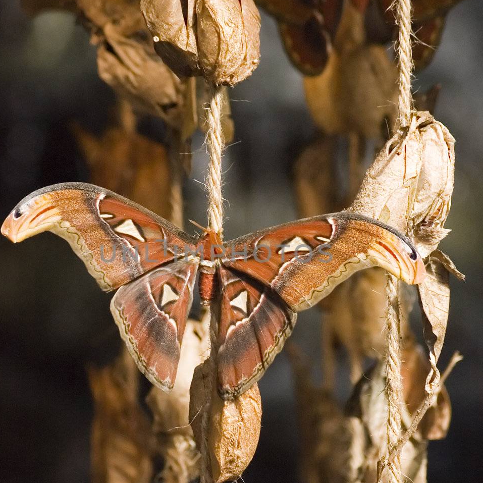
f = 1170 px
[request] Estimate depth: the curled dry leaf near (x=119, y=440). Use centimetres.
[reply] 73.0 centimetres.
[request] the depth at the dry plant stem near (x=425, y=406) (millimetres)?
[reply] 524 millimetres.
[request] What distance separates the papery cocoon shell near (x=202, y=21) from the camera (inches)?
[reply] 20.1 inches.
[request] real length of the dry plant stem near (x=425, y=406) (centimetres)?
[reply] 5.8 centimetres.
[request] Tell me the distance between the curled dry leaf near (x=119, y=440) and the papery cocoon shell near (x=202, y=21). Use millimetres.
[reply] 314 millimetres.
